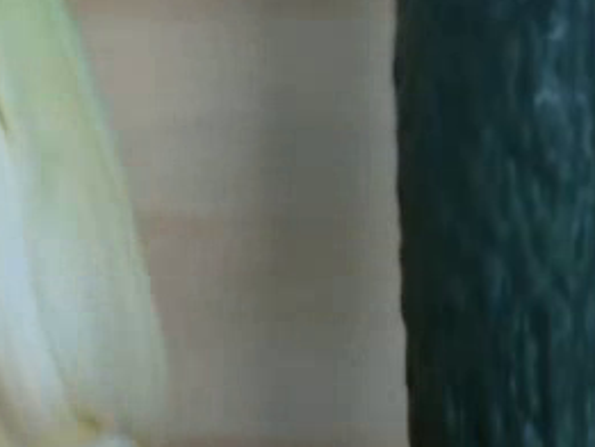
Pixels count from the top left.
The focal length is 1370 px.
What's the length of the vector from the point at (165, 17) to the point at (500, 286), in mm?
Best guess: 159 mm.
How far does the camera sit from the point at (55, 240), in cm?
Roughly 25.3 cm from the viewpoint.
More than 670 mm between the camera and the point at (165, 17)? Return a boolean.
false
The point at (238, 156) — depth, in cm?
29.4 cm from the camera.
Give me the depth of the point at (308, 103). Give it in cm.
The depth is 29.8 cm.
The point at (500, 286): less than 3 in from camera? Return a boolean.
false
